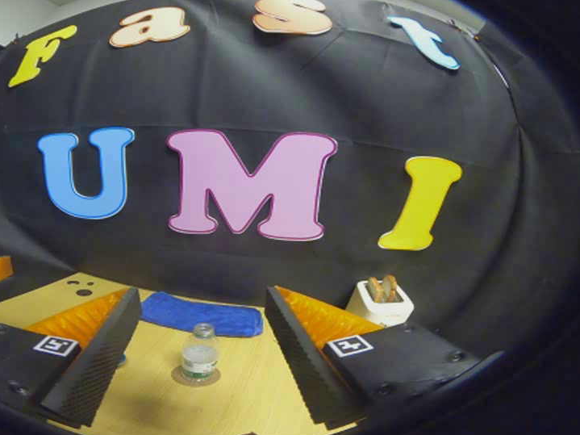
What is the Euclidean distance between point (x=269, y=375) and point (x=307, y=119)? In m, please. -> 0.68 m
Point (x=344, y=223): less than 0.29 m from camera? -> no
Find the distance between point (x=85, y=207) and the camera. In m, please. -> 0.52 m
